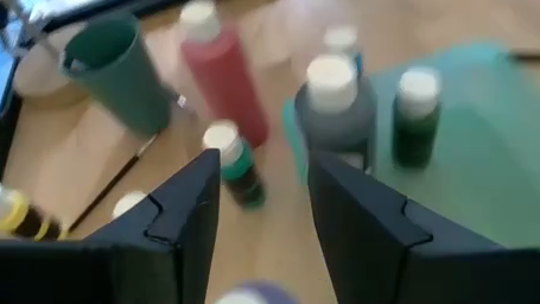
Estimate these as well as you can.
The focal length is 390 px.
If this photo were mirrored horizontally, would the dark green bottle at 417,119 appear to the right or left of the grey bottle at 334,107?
left
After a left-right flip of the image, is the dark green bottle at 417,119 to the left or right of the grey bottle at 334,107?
left
